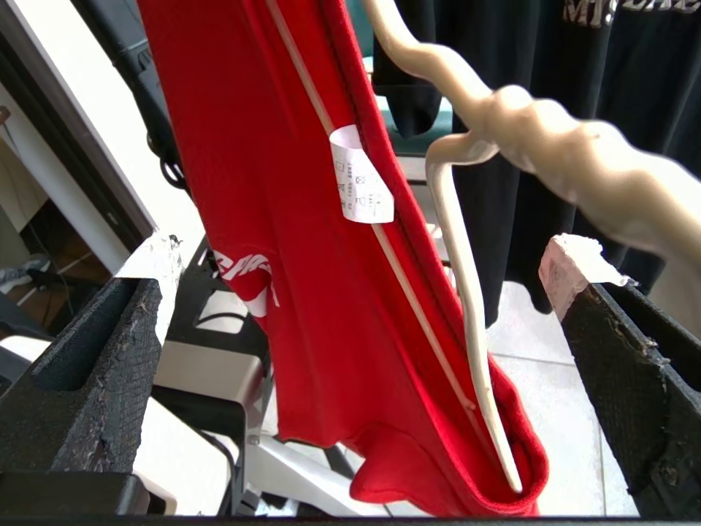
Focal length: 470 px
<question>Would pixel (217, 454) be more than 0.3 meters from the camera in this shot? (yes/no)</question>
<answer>Yes</answer>
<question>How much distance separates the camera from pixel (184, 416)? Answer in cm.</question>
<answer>46.2 centimeters</answer>
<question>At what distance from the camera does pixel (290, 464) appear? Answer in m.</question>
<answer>0.907 meters</answer>
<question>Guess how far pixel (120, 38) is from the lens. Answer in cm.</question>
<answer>46.8 centimeters</answer>
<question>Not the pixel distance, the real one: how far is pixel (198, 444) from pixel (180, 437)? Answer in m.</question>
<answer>0.026 meters</answer>
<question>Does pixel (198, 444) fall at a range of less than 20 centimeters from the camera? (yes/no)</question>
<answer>No</answer>
